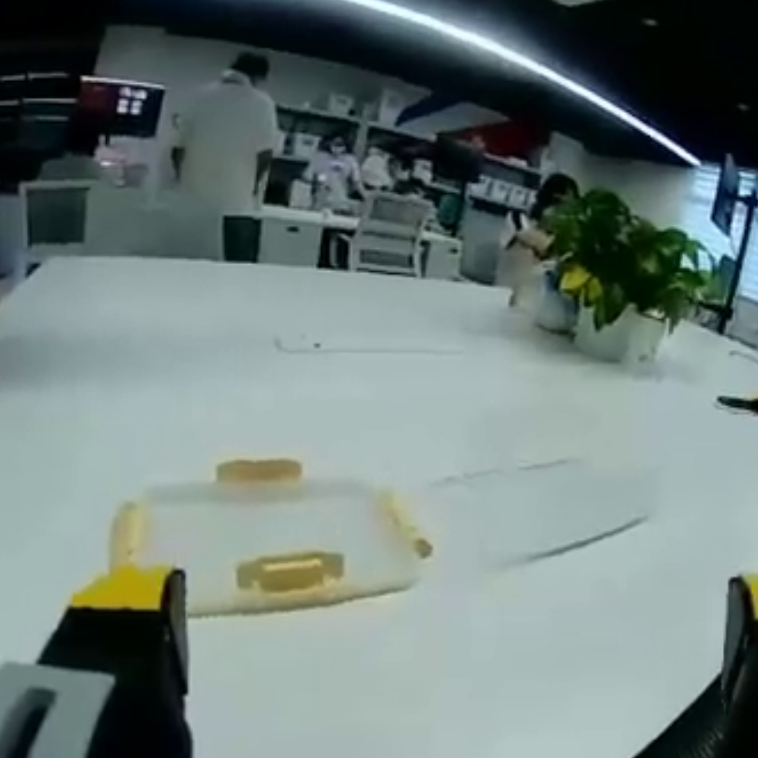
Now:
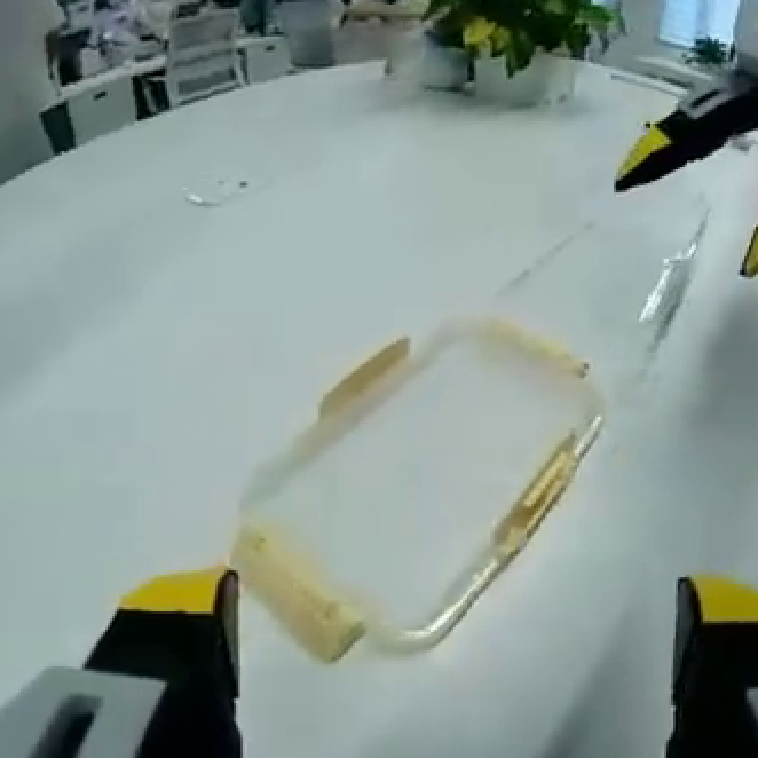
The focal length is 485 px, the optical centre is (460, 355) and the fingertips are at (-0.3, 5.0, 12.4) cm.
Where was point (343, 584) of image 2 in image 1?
[151, 558]
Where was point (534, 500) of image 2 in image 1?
[278, 572]
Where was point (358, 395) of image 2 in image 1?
[249, 481]
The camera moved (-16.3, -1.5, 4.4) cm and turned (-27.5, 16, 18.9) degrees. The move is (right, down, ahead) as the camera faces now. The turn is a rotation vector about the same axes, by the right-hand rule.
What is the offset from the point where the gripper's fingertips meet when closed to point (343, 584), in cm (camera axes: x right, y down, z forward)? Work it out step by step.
Match in image 1: (151, 558)
Lens distortion: too large to triangulate
Depth ~ 17.8 cm
Right of the camera ~ -4.8 cm
Down from the camera ~ 9.3 cm
From the fingertips = (right, down, depth) - fingertips = (-4.8, 9.3, 17.8) - (-0.3, 5.0, 12.4) = (-4.5, 4.3, 5.4) cm
Between the fingers? no
